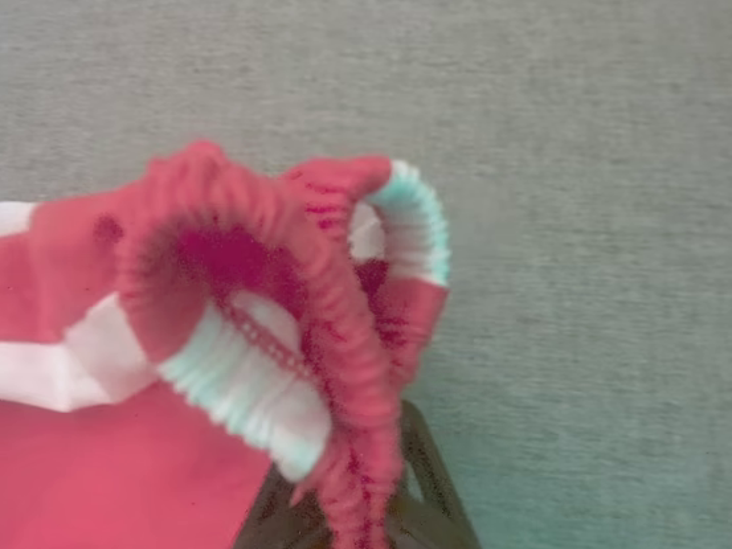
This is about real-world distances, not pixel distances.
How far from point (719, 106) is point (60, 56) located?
202 mm

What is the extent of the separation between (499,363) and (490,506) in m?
0.04

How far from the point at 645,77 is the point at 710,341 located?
0.253 feet

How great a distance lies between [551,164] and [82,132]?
0.14m

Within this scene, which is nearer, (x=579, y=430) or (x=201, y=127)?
(x=579, y=430)

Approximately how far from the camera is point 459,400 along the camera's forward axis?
158 millimetres

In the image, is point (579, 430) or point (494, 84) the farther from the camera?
point (494, 84)

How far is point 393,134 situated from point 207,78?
63 millimetres

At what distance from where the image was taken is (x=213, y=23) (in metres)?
0.22

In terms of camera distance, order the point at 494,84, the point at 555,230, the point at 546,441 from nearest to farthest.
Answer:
the point at 546,441 → the point at 555,230 → the point at 494,84

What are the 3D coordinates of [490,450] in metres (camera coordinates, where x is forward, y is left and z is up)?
(0.152, -0.030, -0.042)

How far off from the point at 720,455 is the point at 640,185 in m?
0.07

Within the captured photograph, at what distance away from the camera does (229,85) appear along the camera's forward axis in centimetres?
20.7

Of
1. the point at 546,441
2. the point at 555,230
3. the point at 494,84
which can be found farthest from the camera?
the point at 494,84

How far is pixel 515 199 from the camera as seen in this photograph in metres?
0.18

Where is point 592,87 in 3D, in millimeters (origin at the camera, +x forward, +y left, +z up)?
(190, -62, 51)

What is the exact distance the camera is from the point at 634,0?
201 millimetres

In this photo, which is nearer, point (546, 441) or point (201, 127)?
point (546, 441)

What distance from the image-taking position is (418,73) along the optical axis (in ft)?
0.65

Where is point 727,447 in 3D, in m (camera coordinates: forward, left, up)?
(0.146, -0.083, -0.040)

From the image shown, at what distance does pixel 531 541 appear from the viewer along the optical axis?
0.14 metres

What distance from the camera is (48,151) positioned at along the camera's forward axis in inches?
8.15

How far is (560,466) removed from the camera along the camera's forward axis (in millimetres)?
149
